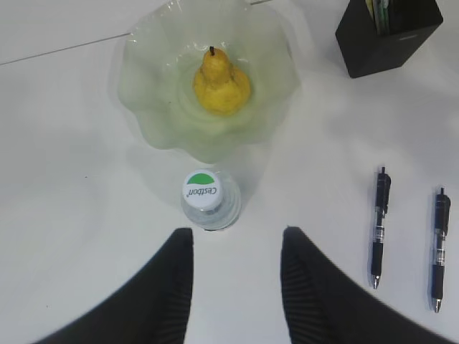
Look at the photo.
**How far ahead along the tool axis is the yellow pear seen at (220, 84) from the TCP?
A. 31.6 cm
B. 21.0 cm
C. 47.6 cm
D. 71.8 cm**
A

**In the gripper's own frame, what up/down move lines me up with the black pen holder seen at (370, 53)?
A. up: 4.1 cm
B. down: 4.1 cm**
A

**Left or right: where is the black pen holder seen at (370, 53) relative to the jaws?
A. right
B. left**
A

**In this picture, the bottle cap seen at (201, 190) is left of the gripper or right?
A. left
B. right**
A

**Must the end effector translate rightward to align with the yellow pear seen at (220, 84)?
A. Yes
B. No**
B

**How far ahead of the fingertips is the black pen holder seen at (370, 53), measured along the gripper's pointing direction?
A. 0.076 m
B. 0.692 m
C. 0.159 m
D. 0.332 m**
D

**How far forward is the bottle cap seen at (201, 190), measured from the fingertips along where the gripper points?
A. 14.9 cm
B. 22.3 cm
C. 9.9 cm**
A

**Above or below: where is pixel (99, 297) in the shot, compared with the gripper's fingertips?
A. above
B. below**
B

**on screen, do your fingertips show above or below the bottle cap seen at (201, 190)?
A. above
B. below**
B

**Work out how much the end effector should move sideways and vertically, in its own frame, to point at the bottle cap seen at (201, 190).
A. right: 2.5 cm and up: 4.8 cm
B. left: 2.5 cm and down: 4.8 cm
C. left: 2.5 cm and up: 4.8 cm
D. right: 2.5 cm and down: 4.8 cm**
B

